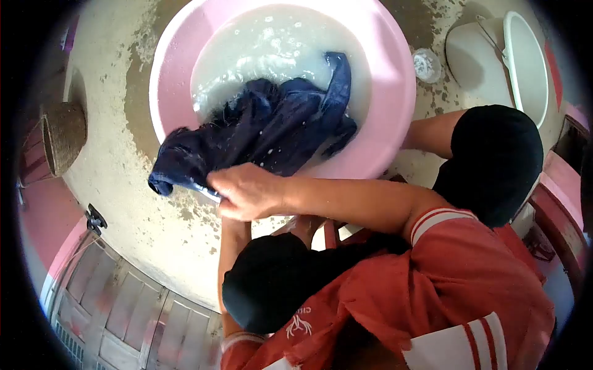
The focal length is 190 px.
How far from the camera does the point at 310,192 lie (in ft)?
0.885

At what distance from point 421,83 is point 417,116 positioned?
0.373 ft

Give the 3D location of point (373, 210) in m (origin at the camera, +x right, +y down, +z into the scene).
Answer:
(0.089, 0.028, 0.245)

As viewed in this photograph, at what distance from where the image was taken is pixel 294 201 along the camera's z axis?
269mm

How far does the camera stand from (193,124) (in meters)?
0.416

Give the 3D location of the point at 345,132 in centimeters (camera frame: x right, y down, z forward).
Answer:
(9.9, -15.0, 47.0)

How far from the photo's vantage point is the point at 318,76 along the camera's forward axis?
0.401 metres

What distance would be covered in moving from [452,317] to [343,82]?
0.457 meters

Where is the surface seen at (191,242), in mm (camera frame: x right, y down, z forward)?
(-596, 271, 823)

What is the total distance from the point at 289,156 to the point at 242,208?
17.5cm

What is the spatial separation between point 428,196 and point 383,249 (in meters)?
0.146

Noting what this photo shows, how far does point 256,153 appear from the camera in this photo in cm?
35.0

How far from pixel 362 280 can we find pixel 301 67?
1.474 feet

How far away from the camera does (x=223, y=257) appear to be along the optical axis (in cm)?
33.5

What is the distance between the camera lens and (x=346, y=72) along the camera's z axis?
0.370 meters

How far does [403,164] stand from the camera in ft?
2.045

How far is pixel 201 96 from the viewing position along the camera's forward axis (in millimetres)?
400
